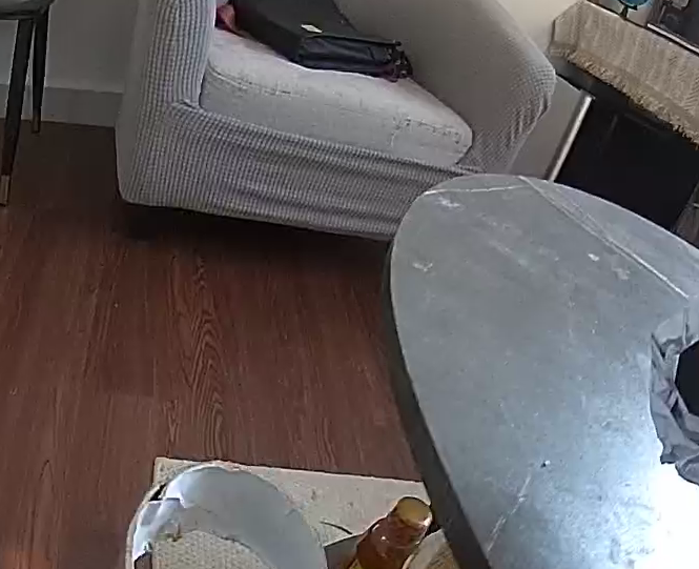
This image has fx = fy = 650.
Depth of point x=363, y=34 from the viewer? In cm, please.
around 127.0 centimeters
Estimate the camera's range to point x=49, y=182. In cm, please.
around 124.8 centimeters
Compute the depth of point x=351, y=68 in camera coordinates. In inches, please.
around 46.5 inches
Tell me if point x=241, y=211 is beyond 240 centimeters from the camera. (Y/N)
N
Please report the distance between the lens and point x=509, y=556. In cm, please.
around 14.5 centimeters
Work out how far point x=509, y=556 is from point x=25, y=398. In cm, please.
around 77.9 centimeters
